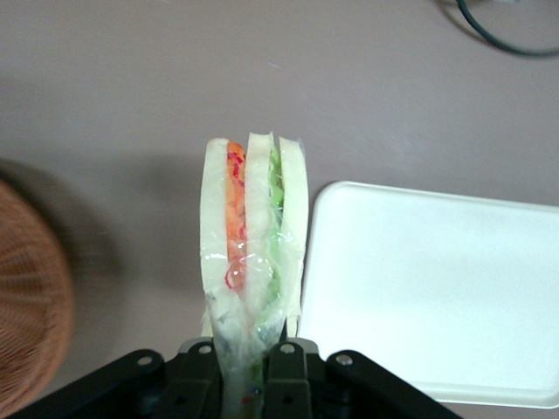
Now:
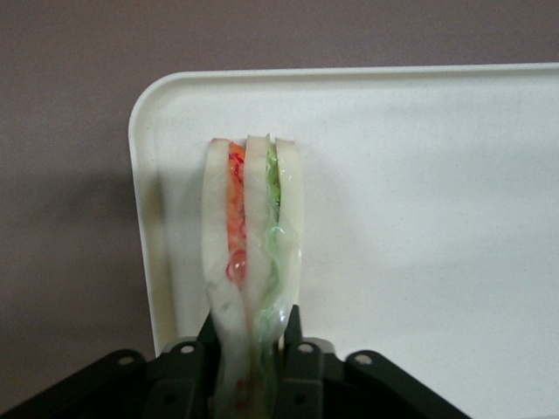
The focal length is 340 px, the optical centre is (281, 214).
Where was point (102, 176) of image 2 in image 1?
hidden
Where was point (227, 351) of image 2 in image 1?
moved
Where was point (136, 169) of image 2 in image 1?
[316, 219]
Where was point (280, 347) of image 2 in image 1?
moved
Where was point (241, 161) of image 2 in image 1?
moved
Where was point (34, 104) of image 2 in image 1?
hidden
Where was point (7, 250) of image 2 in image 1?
hidden
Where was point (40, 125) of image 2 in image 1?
hidden
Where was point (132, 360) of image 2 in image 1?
on the gripper
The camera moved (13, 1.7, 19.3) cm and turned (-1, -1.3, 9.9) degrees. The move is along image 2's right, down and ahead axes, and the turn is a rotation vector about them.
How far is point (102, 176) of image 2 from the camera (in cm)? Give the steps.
Same point in image 1: hidden, so can't triangulate
Depth by eye ≈ 19.7 cm
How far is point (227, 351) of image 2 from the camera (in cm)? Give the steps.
Same point in image 1: it moved, so can't triangulate
Depth by eye ≈ 12.1 cm
